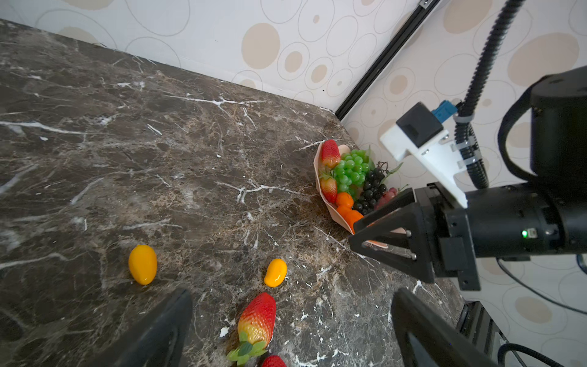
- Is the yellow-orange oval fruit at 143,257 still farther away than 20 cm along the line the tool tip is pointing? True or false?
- false
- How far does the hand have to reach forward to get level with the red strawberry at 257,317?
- The axial distance from the jaws to the red strawberry at 257,317 is 8.1 cm.
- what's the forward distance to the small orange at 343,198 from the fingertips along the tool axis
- Along where the gripper points, the separation between its tips and the small orange at 343,198 is 32.7 cm.
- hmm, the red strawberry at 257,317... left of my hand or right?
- In this image, the red strawberry at 257,317 sits on the gripper's left.
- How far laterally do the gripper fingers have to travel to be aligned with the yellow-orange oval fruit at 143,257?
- The side offset from the fingertips to the yellow-orange oval fruit at 143,257 works out to 15.0 cm to the left.
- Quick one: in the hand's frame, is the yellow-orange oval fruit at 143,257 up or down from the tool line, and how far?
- The gripper's vertical error to the yellow-orange oval fruit at 143,257, expressed in its own frame, is 7.2 cm down.
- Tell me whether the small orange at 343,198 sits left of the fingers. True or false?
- false
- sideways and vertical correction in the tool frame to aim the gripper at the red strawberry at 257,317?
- The alignment correction needed for the red strawberry at 257,317 in the gripper's own frame is 3.6 cm to the left and 14.2 cm down.
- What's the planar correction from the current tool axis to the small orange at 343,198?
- To center the small orange at 343,198 on the tool axis, the gripper moves 11.9 cm to the right and 14.3 cm down.
